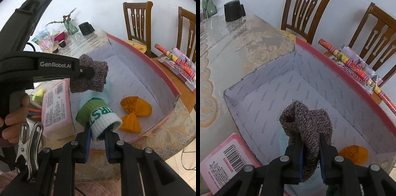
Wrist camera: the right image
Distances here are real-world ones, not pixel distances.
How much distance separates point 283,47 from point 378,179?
1.165 feet

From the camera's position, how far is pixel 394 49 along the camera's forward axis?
47.8 centimetres

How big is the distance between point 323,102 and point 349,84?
81 mm

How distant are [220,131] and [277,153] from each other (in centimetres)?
12.4

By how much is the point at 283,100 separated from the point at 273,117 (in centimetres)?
4.0

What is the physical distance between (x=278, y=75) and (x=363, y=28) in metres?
0.731

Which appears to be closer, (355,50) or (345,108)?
(345,108)

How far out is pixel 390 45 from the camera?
0.494 meters

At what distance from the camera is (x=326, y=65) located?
180 mm

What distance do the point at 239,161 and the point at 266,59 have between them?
0.247 meters

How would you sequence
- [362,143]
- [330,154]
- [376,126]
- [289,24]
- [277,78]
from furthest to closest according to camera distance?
[289,24] > [277,78] > [362,143] > [376,126] > [330,154]

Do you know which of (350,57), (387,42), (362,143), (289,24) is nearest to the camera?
(362,143)

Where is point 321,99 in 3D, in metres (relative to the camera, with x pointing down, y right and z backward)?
(0.002, 0.048, -0.238)

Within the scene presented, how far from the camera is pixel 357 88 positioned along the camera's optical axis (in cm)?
15.4

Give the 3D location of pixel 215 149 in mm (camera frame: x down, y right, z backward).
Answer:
(68, -116, -121)

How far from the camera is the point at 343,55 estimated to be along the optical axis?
70.8cm

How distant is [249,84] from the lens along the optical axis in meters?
0.208

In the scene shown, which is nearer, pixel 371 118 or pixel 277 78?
pixel 371 118

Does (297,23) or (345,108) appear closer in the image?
(345,108)

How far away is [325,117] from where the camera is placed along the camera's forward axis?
136 mm

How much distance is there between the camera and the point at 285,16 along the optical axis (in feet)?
2.747

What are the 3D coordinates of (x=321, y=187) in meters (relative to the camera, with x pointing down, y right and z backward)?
(0.132, 0.032, -0.135)

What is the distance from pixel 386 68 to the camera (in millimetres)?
633
